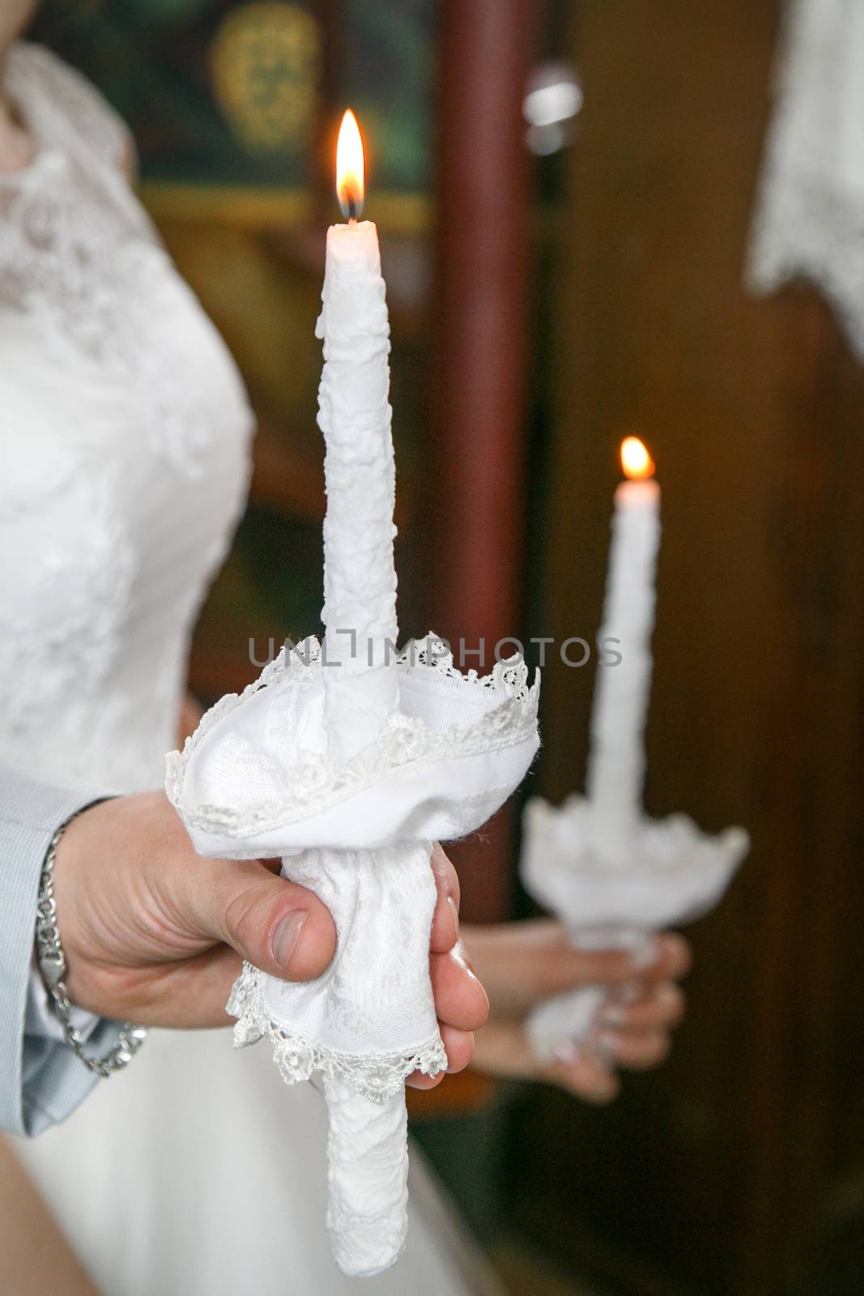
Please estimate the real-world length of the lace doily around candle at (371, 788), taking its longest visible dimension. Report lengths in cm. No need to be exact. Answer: 9
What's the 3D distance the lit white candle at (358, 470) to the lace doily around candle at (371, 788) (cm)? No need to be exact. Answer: 8
